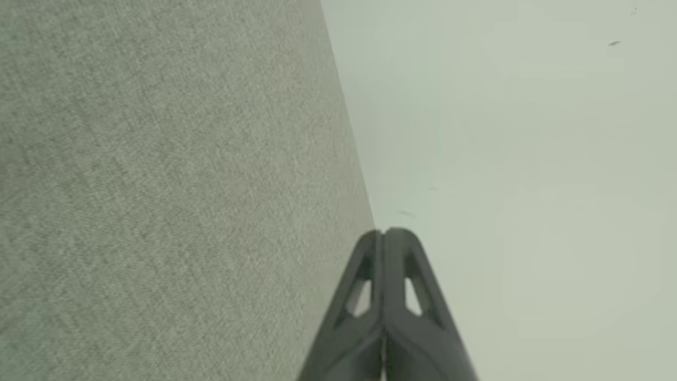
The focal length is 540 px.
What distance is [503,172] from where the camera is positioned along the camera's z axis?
0.580 metres

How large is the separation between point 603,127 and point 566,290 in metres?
0.192

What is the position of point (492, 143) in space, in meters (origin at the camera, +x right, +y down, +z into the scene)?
(0.169, -0.052, 0.576)

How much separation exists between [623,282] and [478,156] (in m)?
0.227

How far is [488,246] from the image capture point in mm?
616

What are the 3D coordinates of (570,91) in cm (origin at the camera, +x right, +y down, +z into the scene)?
(24.1, -10.4, 54.5)

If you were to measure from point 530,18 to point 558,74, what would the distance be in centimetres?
6.4

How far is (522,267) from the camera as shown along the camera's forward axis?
0.607 m

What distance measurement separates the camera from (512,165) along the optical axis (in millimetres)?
577

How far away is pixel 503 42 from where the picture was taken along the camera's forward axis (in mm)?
546

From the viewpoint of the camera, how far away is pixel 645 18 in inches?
20.03

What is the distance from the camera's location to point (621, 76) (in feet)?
1.748

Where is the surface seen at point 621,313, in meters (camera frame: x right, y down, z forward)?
(0.338, 0.146, 0.603)

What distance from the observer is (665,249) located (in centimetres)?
56.4

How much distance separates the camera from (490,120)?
565 millimetres
